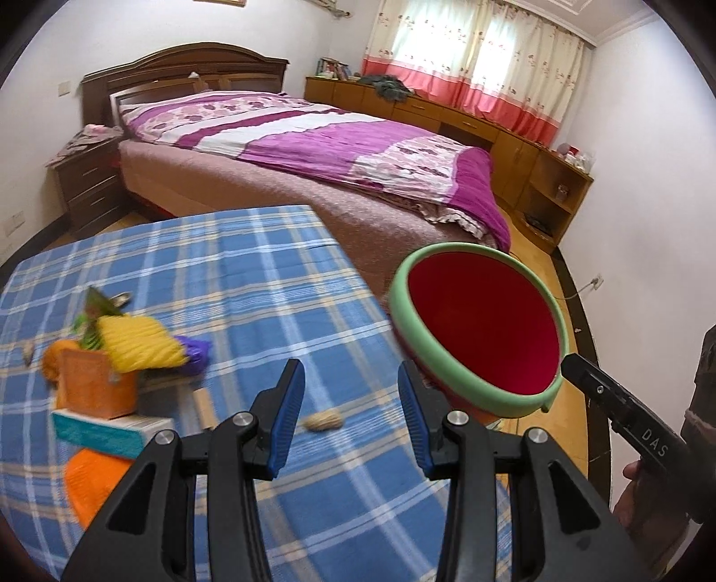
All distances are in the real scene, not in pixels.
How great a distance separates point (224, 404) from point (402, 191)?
2.172ft

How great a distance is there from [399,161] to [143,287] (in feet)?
2.854

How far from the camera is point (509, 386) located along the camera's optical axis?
354 millimetres

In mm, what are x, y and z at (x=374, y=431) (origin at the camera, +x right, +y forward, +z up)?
(15, 193, -103)

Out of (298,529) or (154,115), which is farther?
(154,115)

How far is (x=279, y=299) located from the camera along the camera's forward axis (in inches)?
10.72

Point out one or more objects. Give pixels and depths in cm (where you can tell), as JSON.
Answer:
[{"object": "orange cloth", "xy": [96, 481]}, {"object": "small tan scrap", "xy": [323, 421], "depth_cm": 18.4}, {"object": "blue plaid table", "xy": [224, 278], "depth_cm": 27.6}, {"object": "teal-and-white box", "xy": [112, 432]}, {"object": "purple wrapper", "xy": [197, 352], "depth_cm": 17.8}, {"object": "purple cover", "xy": [313, 148], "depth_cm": 78.4}]

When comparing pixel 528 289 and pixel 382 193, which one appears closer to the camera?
pixel 528 289

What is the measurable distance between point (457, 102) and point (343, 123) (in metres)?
1.902

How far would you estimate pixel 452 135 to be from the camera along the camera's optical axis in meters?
2.414

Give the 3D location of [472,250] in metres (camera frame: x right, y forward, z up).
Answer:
(0.169, 0.367, 0.066)

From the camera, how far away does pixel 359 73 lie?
2567 mm

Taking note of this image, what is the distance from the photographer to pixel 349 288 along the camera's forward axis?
305mm

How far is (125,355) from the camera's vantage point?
0.403 feet

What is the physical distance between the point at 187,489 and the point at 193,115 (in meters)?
1.863

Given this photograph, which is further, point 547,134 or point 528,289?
point 547,134

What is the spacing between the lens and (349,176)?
730mm

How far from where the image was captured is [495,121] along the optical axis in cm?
233.4
